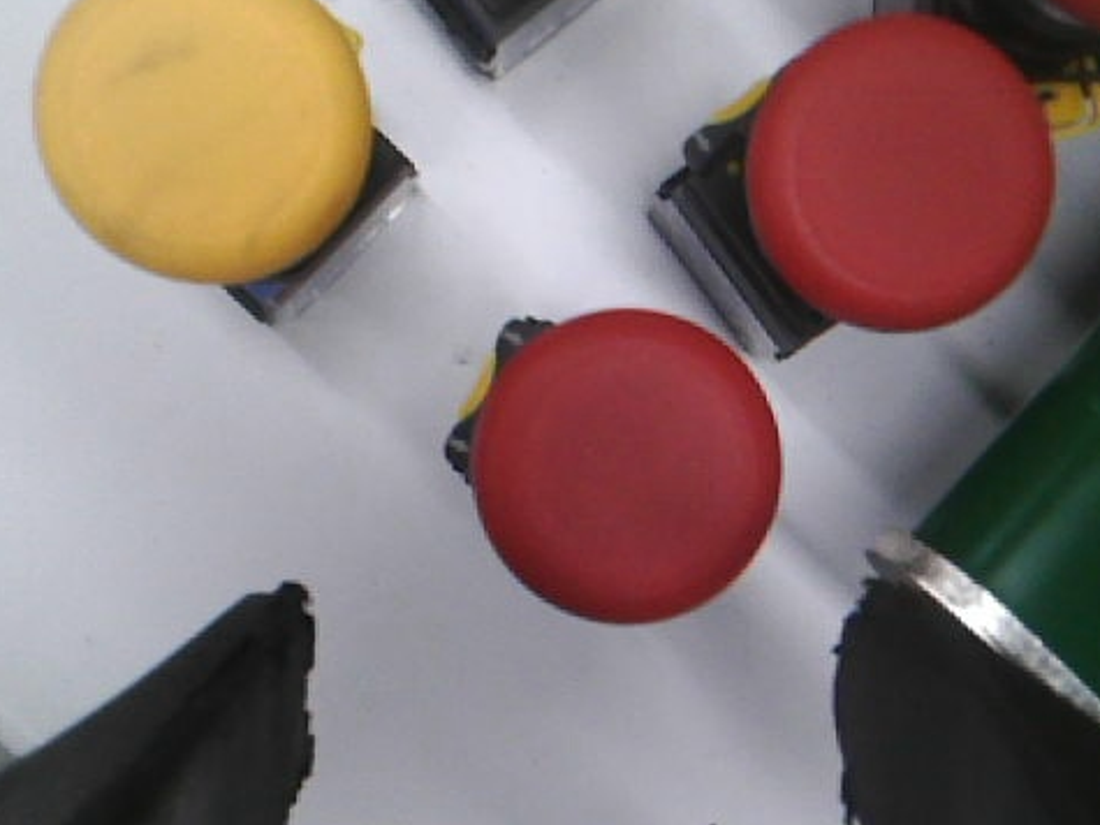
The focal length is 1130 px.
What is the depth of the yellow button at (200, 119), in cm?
13.3
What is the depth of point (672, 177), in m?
0.196
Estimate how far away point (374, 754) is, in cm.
21.1
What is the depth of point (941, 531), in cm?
15.5
